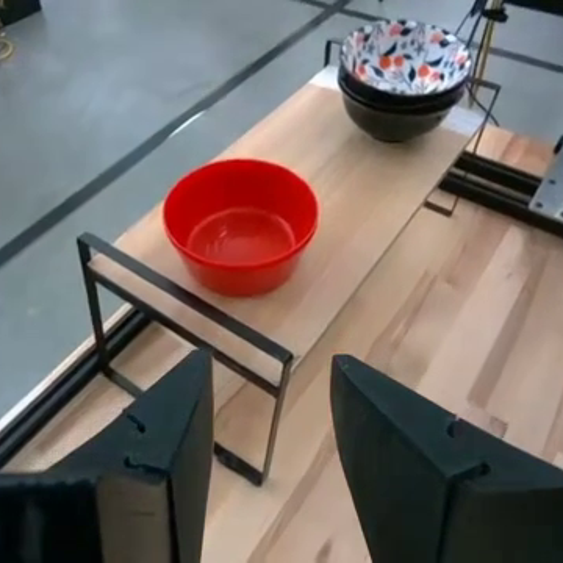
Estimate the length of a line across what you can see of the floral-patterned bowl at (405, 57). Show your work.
Physical size ≈ 12.0 cm
Edges: (343, 47), (470, 68)
Size in the image = √((470 − 343)² + (68 − 47)²) = 129 px
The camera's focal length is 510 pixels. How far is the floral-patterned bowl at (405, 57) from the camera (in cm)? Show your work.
Depth = focal length × physical size ÷ size in the image = 510 × 12.0 ÷ 129 = 47.4 cm
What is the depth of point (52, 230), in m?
1.857
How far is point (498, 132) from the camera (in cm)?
75.9
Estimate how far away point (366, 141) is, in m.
0.520
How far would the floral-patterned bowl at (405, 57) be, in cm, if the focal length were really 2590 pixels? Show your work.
Depth = focal length × physical size ÷ size in the image = 2590 × 12.0 ÷ 129 = 240.9 cm
